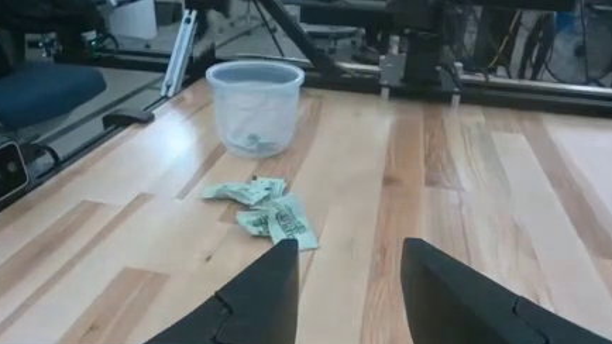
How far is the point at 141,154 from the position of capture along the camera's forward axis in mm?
498

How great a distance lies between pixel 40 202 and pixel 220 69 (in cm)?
22.1

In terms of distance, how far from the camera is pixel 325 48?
0.759 meters

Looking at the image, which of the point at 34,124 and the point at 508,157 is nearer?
the point at 508,157

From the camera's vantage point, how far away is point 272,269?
0.086m

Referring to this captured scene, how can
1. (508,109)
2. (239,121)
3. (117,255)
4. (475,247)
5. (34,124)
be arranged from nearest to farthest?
(117,255)
(475,247)
(239,121)
(508,109)
(34,124)

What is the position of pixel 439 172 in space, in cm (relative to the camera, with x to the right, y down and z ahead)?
(14.2, 0.1, 48.7)

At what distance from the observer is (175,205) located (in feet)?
1.340

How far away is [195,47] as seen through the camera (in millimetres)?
740

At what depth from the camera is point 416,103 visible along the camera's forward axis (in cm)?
68.9

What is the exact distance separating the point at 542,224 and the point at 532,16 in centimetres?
127.0

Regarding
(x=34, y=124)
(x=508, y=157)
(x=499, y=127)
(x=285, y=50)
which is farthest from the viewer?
(x=34, y=124)

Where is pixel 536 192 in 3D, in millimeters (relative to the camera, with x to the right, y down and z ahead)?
(233, 21, 458)

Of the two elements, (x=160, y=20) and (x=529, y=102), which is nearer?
(x=529, y=102)

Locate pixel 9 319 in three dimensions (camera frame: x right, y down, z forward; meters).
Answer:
(-0.185, 0.092, 0.281)

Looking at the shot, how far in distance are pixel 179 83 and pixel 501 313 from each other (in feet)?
2.245

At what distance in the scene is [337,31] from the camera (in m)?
1.251

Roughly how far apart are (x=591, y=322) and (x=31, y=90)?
1584 millimetres

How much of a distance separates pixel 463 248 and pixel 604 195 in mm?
201

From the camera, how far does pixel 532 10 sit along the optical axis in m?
1.124

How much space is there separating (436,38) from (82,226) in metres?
0.537

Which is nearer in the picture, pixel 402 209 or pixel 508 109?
pixel 402 209

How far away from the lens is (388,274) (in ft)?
1.101
